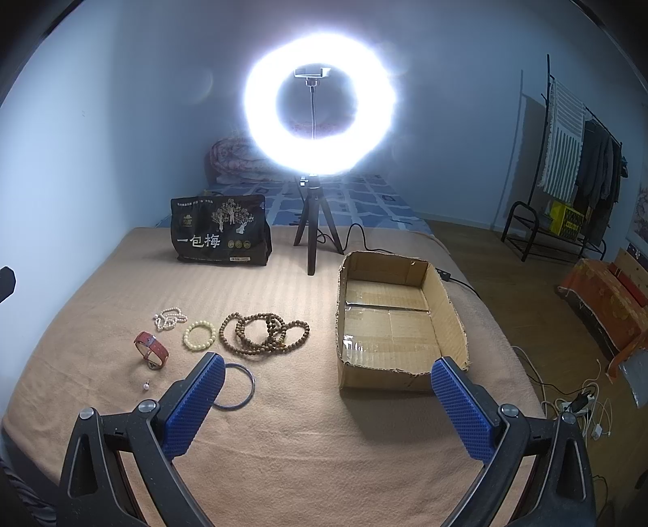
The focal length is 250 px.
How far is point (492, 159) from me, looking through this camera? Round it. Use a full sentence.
Point (492, 159) lies at roughly 1.50 m from the camera.
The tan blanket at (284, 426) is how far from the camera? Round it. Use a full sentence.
Seen from the camera, the tan blanket at (284, 426) lies at a depth of 0.25 m.
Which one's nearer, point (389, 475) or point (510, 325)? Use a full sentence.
Of point (389, 475) and point (510, 325), nearest the camera position is point (389, 475).
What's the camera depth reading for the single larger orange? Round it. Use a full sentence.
I don't see any single larger orange in this image.
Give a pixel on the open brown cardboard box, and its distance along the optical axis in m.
(389, 324), 0.39 m
